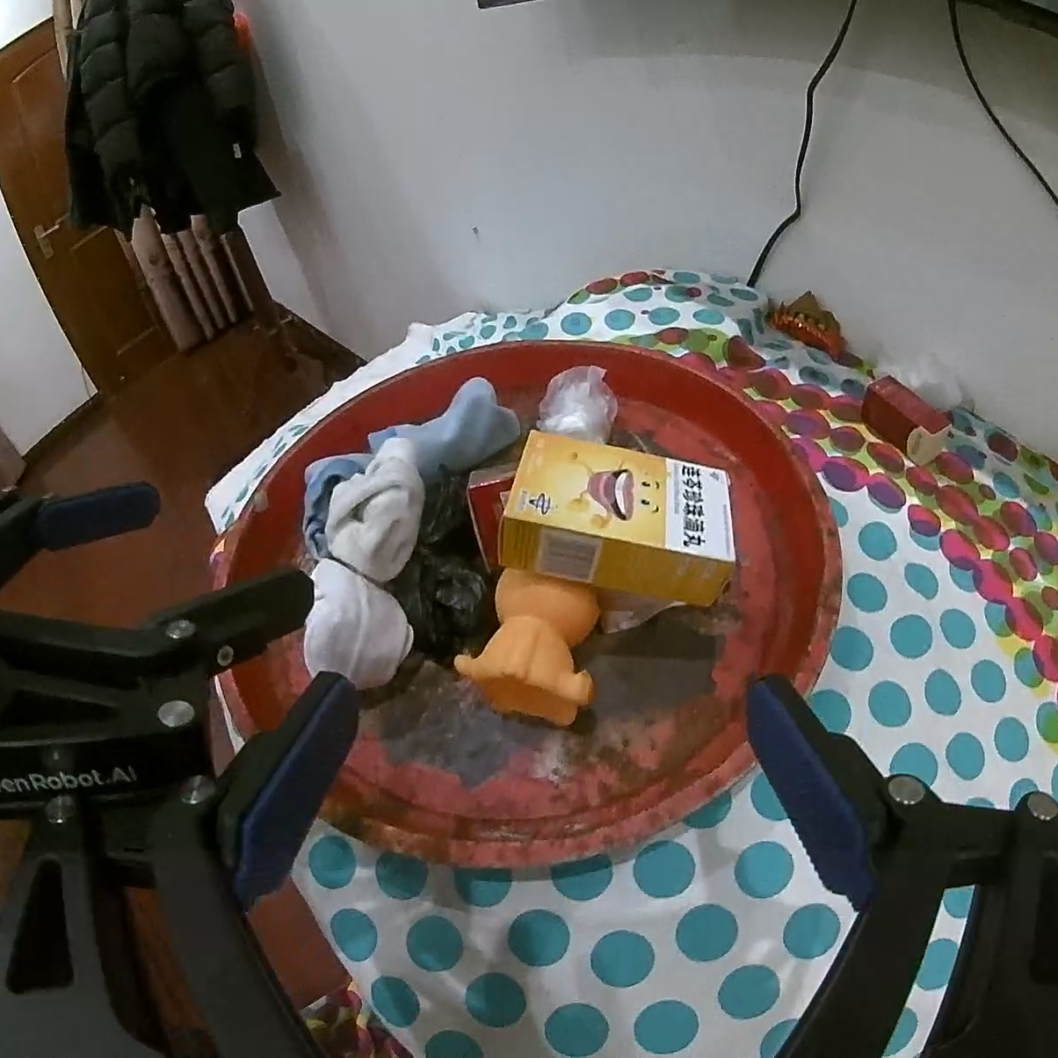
- If the image were mirrored left to right before planning, on which side, left or right, would the dark coat at column 194, row 148 appear?
- right
- If this photo were printed and then turned round through a half circle, which side would the dark coat at column 194, row 148 be on, right or left?
- right
